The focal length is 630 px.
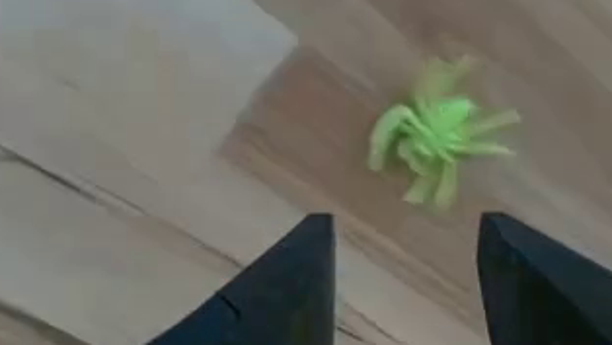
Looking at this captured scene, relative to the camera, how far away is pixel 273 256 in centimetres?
8.8

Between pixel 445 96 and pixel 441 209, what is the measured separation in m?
0.03

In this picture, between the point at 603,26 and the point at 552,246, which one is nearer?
the point at 552,246

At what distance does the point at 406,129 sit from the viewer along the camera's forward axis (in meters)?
0.15

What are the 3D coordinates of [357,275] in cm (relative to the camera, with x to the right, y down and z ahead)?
(1.3, 2.6, 16.0)

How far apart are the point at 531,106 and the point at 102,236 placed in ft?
0.35

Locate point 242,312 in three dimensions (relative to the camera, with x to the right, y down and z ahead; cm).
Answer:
(-0.7, 1.5, 7.1)

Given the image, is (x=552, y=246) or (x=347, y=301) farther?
(x=347, y=301)

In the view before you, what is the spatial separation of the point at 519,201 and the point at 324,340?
86 mm

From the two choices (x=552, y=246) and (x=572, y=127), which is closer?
(x=552, y=246)

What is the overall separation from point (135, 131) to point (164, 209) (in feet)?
0.06

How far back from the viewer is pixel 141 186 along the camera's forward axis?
14.7 cm

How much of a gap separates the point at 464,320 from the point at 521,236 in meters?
0.08

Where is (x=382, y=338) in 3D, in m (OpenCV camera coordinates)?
(0.020, 0.043, 0.167)

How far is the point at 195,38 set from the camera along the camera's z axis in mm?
137

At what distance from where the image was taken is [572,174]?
0.16m

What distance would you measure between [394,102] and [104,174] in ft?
0.22

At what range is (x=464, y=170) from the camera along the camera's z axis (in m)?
0.15

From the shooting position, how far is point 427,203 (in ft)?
0.51

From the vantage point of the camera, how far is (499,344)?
9.5cm

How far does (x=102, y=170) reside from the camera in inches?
5.71
